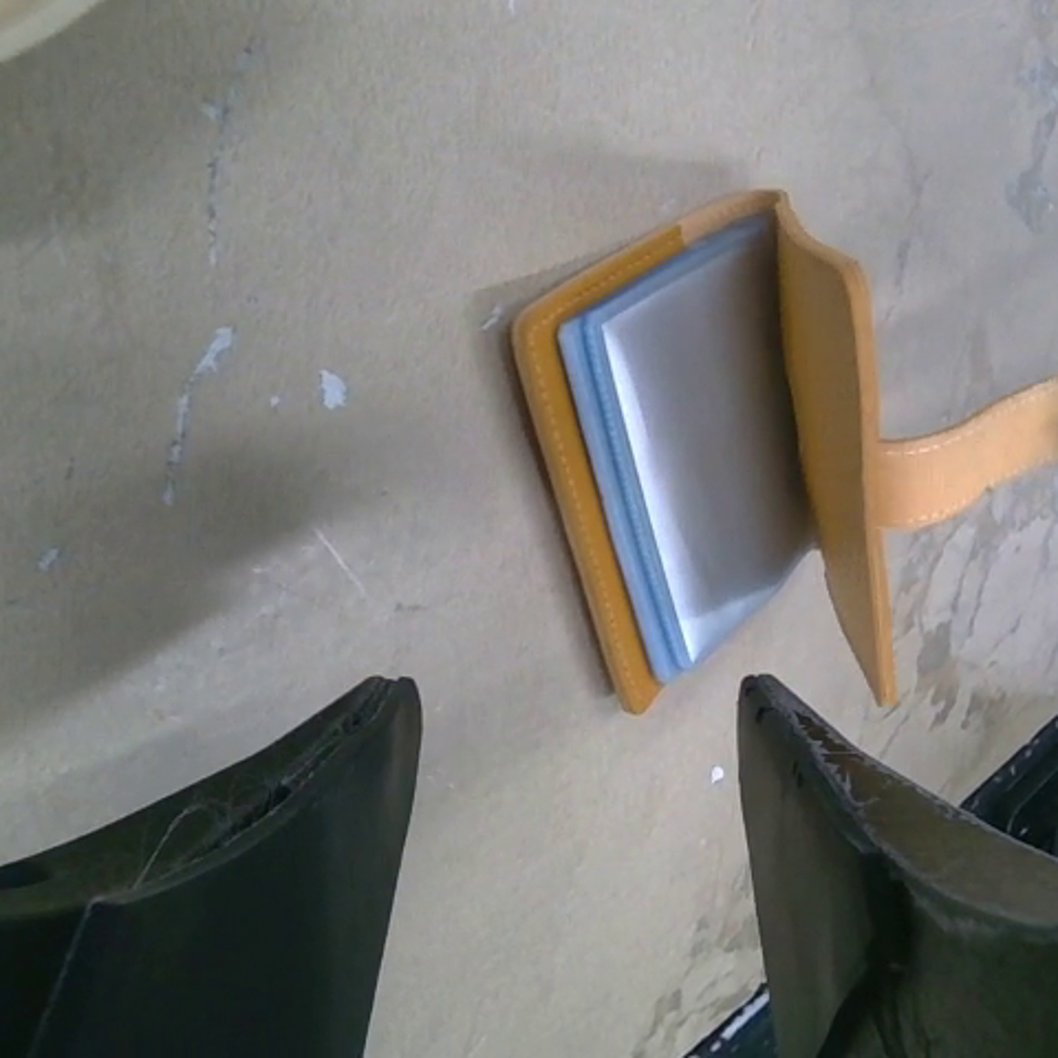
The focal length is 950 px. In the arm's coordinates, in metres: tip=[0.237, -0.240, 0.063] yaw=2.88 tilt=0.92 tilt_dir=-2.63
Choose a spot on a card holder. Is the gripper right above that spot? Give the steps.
Card holder: pixel (880, 483)
Where the gripper would land: (388, 613)
Offset right in the picture ≈ 0.083 m
Offset up in the picture ≈ 0.024 m
Picture right, in the arm's axes = (cos(yaw), sin(yaw)) = (cos(2.88), sin(2.88)) = (-0.966, 0.259)
Picture up, in the arm's axes = (-sin(yaw), cos(yaw)) = (-0.259, -0.966)
Move = offset right * picture right + offset up * picture up = 0.083 * (-0.966, 0.259) + 0.024 * (-0.259, -0.966) = (-0.086, -0.002) m
Goal = tip + move = (0.237, -0.240) + (-0.086, -0.002) = (0.151, -0.242) m
Distance to move = sqrt((-0.086)^2 + (-0.002)^2) = 0.086 m
Lined up (within 0.02 m)? 0.086 >= 0.02, so no
